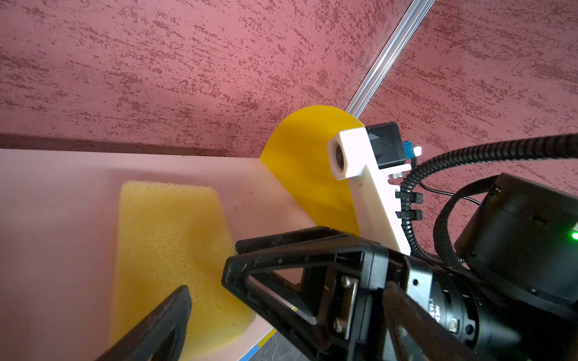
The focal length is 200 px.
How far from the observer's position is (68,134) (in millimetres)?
241

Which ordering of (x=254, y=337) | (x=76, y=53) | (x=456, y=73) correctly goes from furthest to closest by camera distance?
1. (x=456, y=73)
2. (x=76, y=53)
3. (x=254, y=337)

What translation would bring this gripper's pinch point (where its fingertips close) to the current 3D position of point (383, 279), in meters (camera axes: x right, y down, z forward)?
(0.051, -0.002, 0.011)

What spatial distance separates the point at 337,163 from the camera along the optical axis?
14.7cm

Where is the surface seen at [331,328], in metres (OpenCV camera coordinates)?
(0.023, 0.072, 0.105)

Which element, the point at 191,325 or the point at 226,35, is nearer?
the point at 191,325

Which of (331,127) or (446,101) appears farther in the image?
(446,101)

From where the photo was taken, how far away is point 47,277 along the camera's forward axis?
0.361 ft

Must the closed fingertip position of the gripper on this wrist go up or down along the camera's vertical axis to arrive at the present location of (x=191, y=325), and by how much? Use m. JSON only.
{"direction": "down", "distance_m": 0.035}

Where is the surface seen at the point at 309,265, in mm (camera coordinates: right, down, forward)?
(12, 45, 113)

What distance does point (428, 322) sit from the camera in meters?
0.07

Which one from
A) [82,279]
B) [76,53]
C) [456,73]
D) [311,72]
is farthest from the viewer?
[456,73]

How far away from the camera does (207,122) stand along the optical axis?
1.131 feet

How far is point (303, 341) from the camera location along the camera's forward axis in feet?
0.36

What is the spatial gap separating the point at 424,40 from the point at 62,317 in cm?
73.8

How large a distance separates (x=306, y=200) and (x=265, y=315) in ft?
0.64

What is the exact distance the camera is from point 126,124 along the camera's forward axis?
0.27 meters

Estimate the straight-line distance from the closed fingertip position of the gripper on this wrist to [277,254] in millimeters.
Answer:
25

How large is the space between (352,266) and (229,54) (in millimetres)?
309

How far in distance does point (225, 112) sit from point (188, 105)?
0.06 m

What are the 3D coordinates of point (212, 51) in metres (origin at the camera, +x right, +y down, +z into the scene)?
(-0.103, -0.165, 0.280)

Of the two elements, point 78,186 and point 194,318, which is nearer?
point 194,318

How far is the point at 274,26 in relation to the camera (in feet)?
1.02

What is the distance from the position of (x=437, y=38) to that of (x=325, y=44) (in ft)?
1.05

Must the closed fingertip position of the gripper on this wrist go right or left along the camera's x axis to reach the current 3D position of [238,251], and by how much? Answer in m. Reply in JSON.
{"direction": "left", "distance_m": 0.037}

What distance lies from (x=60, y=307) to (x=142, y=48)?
0.801 ft

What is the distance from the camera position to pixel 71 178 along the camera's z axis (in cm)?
15.8
